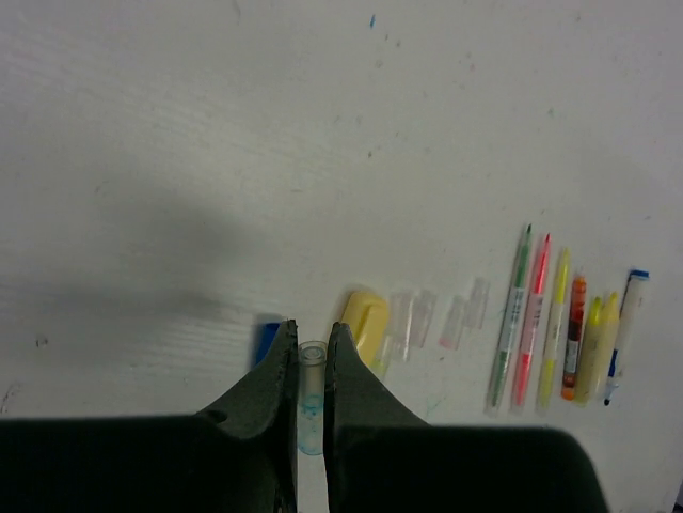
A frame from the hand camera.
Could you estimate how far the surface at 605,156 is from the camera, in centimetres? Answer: About 33.8 centimetres
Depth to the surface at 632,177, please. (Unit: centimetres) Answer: About 36.9 centimetres
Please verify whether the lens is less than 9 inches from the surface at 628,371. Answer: No
